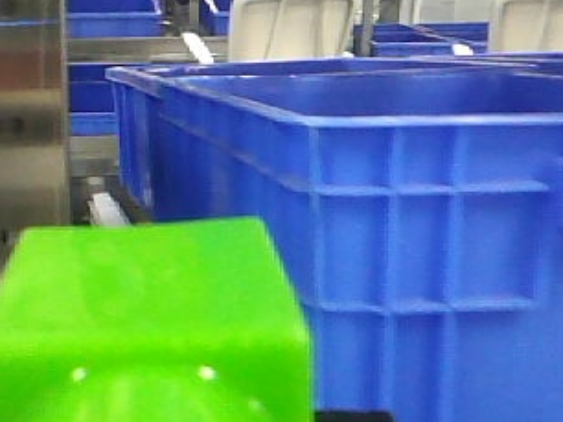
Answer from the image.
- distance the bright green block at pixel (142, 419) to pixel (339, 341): 30.9 centimetres
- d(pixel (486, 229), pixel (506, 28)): 232.9 centimetres
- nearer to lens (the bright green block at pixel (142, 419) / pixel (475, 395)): the bright green block at pixel (142, 419)
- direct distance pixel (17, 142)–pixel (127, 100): 40.7 centimetres
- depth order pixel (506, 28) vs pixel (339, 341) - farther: pixel (506, 28)
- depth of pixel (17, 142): 37.6 centimetres
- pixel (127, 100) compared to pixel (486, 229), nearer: pixel (486, 229)
